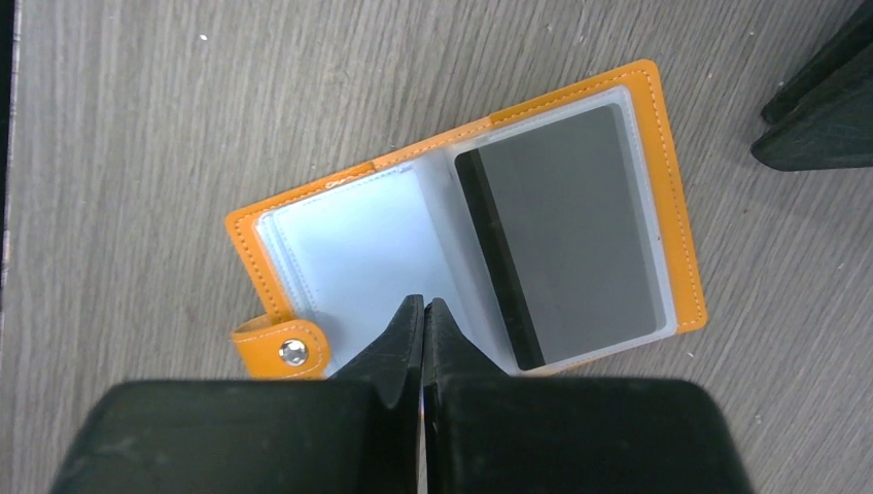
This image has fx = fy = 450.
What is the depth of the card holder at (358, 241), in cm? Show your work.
True size ≈ 16.2 cm
Edges: (260, 318), (681, 190)
Size in the image = √((681 − 260)² + (318 − 190)²) = 440 px
Depth = focal length × true size / size in the image = 450 × 16.2 / 440 = 16.6 cm
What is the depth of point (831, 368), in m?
0.19
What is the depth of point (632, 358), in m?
0.18
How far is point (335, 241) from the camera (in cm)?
15.6
